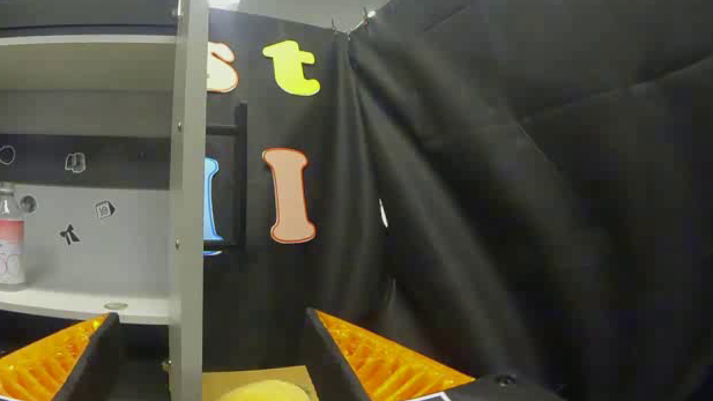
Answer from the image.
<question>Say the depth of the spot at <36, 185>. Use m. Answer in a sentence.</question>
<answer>Looking through the camera, the spot at <36, 185> is about 0.568 m away.</answer>
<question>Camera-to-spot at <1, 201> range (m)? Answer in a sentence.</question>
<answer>The spot at <1, 201> appears at a camera distance of 0.388 m.</answer>
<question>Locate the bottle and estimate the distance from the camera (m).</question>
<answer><6, 239>, 0.387 m</answer>
